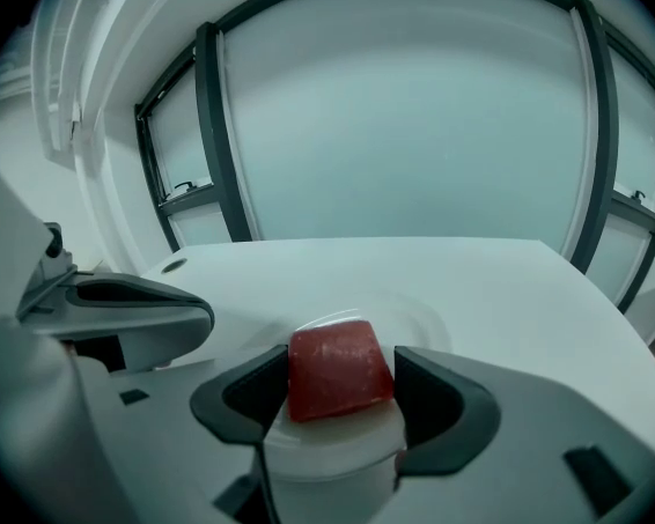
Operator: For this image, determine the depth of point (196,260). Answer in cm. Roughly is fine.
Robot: Depth: 34 cm.
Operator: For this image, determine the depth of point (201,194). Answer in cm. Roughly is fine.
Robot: Depth: 82 cm.
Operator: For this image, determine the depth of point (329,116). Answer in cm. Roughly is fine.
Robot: Depth: 53 cm.
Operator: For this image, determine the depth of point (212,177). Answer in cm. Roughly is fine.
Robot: Depth: 71 cm.
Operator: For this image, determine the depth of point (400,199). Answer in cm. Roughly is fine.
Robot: Depth: 61 cm.
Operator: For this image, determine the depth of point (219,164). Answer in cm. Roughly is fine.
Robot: Depth: 67 cm.
